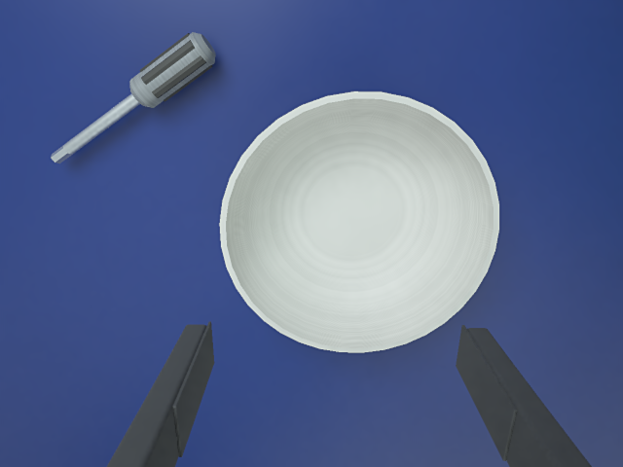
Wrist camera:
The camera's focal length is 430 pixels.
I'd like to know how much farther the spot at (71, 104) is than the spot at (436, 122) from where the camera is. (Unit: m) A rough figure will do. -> Roughly 0.03 metres.
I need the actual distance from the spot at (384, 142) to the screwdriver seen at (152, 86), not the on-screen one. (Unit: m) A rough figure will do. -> Somewhere around 0.12 metres.
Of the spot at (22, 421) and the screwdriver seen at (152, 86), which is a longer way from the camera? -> I think the spot at (22, 421).
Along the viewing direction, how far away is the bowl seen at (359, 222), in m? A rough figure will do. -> Somewhere near 0.25 metres.
